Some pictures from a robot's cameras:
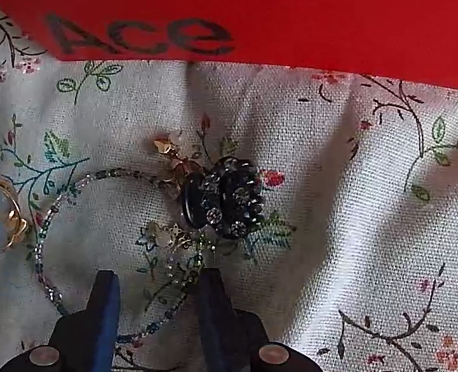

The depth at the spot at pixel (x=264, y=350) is 3.2 in.
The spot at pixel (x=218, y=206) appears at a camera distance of 4.6 in.
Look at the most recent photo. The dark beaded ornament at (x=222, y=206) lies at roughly 4.6 in from the camera.
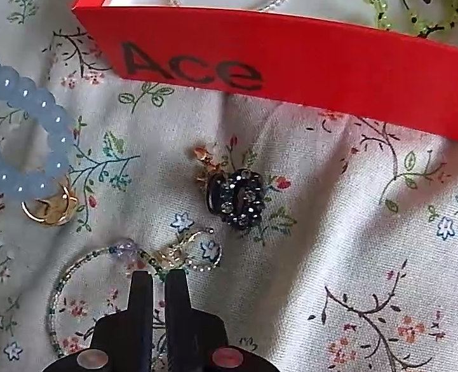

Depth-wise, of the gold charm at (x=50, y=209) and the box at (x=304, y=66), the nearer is the box.
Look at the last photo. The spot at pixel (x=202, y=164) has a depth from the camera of 7.0 in.
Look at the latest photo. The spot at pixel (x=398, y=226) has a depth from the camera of 5.8 in.
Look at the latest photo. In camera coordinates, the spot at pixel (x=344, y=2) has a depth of 5.7 in.
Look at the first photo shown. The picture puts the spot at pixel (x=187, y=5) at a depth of 4.1 in.
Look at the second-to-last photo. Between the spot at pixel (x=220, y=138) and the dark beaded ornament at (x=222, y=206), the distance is 1.0 in.
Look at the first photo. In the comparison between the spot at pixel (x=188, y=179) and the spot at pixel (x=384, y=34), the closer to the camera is the spot at pixel (x=384, y=34).
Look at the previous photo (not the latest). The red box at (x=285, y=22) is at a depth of 4.1 in.
